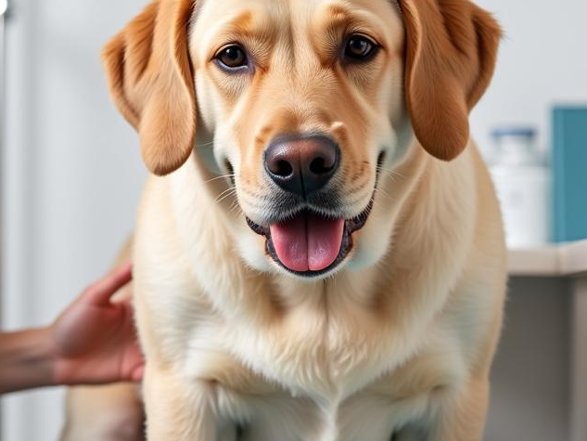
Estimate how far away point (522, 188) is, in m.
1.70
